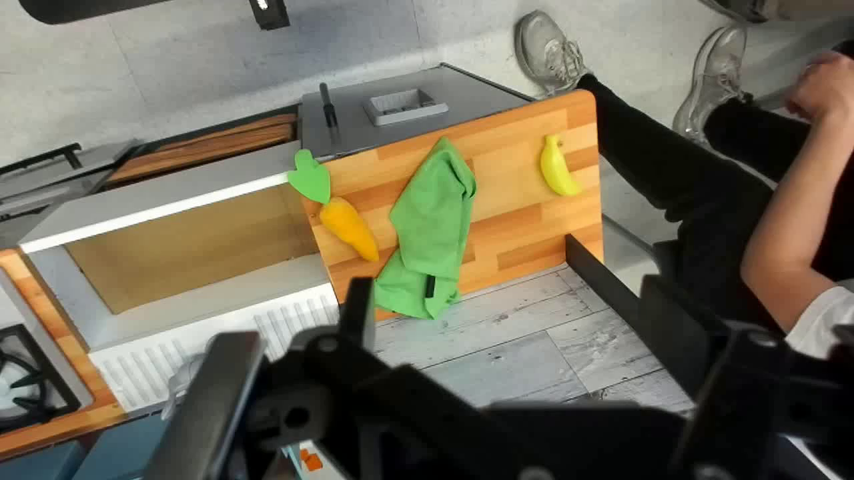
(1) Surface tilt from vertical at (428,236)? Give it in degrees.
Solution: 76
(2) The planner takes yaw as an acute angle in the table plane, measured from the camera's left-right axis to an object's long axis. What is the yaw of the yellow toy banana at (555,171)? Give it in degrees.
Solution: 59
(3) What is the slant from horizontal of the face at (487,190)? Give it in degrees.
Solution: 0
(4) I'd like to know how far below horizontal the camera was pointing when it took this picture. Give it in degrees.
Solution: 63
